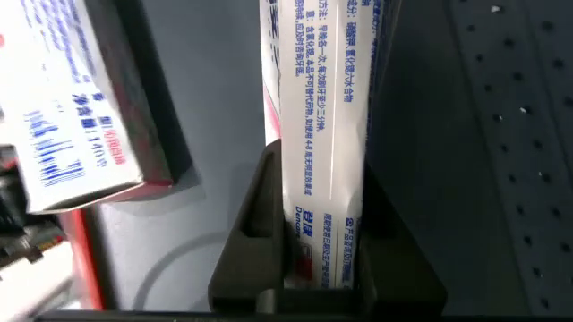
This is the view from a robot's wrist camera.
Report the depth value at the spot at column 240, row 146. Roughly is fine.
The estimated depth of the spot at column 240, row 146 from the camera is 20 centimeters.

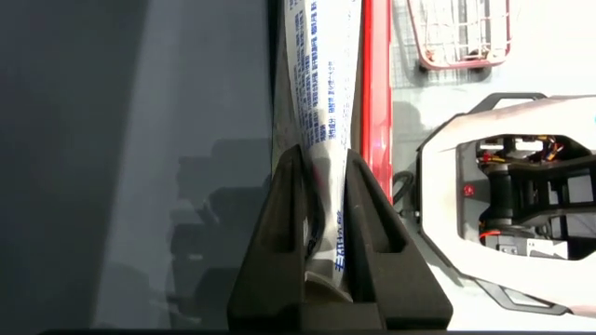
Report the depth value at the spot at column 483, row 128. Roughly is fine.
The estimated depth of the spot at column 483, row 128 from the camera is 81 centimeters.

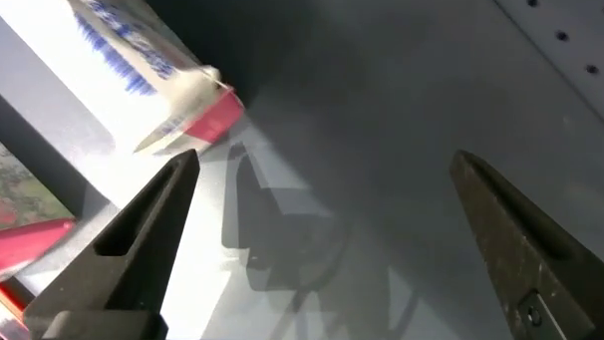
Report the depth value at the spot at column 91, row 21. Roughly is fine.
The estimated depth of the spot at column 91, row 21 from the camera is 12 centimeters.

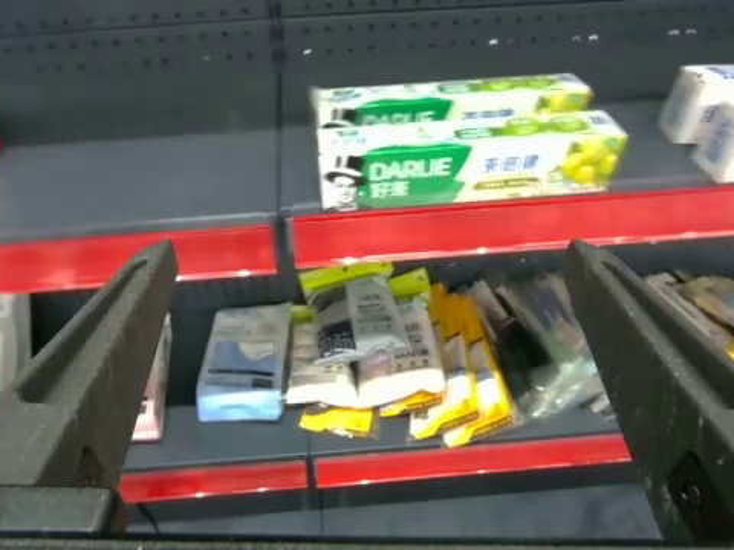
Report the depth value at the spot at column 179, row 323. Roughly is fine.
The estimated depth of the spot at column 179, row 323 from the camera is 81 centimeters.

